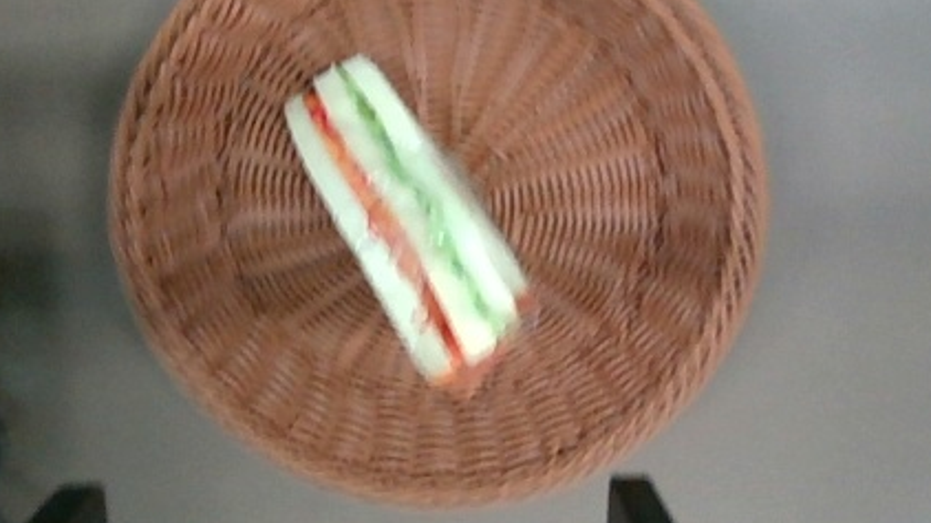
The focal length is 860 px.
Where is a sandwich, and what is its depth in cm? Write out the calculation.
Position in the image: (409, 217)
Edges: (349, 247), (462, 182)
Span in pixels = √((462 - 349)² + (247 - 182)²) = 130 px
Physical span ≈ 5.4 cm
Depth = focal length · physical span / span in pixels = 860 · 5.4 / 130 = 35.7 cm
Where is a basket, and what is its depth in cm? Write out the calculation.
Position in the image: (204, 261)
Edges: (169, 18), (713, 367)
Span in pixels = √((713 - 169)² + (367 - 18)²) = 646 px
Physical span ≈ 29.2 cm
Depth = focal length · physical span / span in pixels = 860 · 29.2 / 646 = 38.9 cm
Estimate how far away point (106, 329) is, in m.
0.455
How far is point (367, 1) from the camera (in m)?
0.396
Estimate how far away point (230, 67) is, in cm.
39.3
